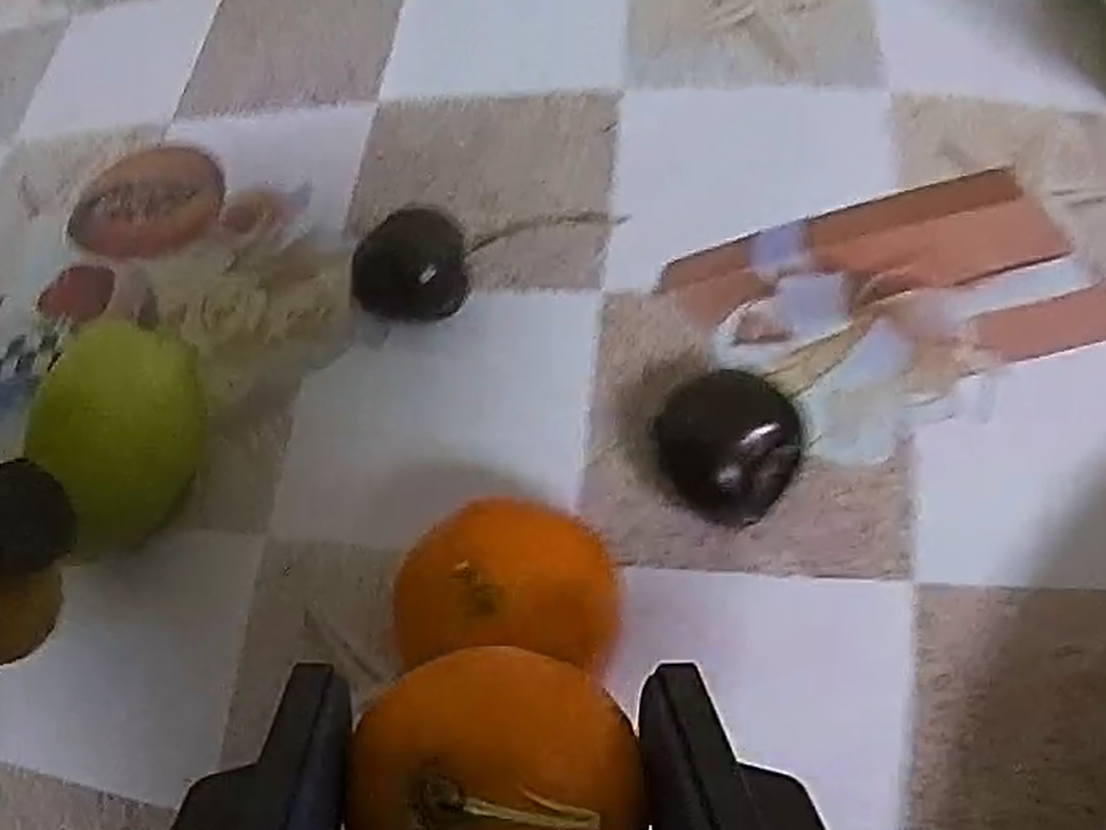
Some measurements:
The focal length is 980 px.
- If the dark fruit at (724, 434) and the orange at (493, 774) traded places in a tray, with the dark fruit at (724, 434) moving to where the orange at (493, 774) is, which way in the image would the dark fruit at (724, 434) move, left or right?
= left
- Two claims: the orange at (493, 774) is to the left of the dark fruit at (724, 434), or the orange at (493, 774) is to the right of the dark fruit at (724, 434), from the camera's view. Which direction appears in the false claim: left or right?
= right
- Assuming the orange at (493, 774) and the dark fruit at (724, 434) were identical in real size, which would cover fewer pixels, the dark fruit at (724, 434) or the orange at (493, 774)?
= the dark fruit
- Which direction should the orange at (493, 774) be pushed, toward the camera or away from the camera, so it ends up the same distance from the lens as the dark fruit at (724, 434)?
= away from the camera
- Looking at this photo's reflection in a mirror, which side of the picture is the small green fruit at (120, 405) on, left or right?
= right
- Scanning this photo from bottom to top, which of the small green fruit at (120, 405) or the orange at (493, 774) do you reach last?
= the small green fruit
